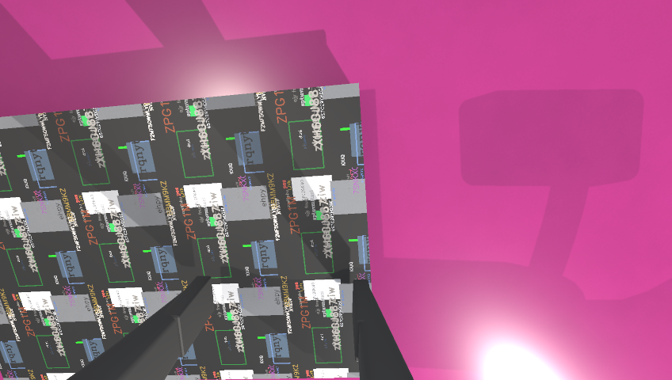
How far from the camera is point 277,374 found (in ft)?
0.569

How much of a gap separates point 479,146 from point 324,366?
0.492 feet

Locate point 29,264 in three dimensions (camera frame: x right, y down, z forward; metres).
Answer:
(-0.175, 0.043, 0.168)

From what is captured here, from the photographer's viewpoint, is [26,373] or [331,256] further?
[26,373]

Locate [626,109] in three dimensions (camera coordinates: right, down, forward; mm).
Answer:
(145, -40, 146)

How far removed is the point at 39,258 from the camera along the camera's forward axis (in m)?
0.166

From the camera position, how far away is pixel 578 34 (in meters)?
0.141

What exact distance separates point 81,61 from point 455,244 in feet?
0.750

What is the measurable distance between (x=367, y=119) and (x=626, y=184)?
140 millimetres

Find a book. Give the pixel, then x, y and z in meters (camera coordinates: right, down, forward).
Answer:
(181,217), at (-0.081, 0.014, 0.155)

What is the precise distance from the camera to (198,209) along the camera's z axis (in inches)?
6.05

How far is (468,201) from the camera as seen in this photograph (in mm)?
162

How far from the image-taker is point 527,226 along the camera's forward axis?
0.162m

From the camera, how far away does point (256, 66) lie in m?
0.153

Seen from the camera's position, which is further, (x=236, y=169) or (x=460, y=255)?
(x=460, y=255)

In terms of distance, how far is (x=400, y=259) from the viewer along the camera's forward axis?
17.2cm

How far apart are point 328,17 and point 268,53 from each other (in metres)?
0.035
